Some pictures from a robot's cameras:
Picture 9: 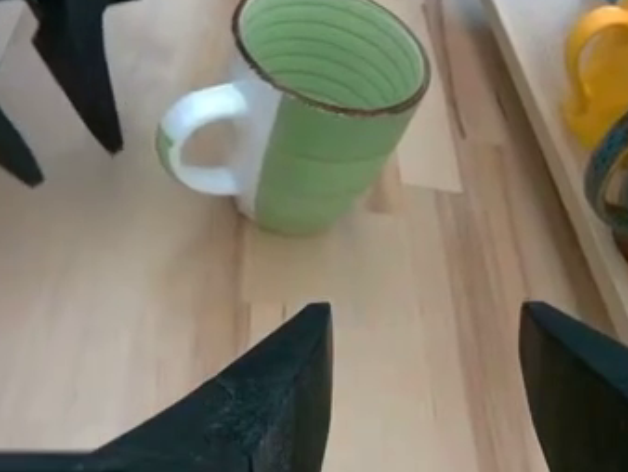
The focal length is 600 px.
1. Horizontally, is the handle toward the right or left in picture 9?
left
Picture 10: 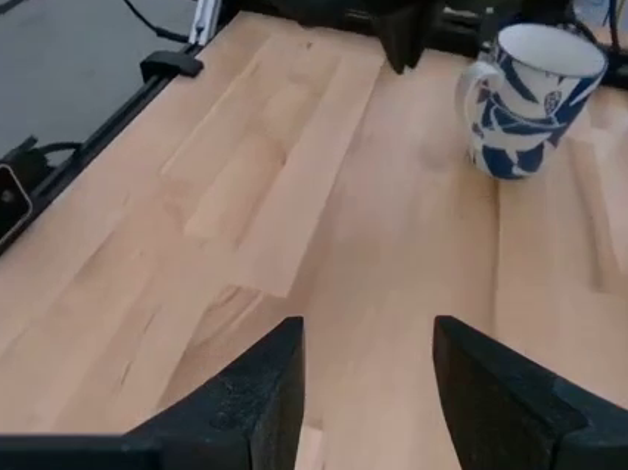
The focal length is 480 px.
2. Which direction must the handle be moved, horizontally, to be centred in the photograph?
left
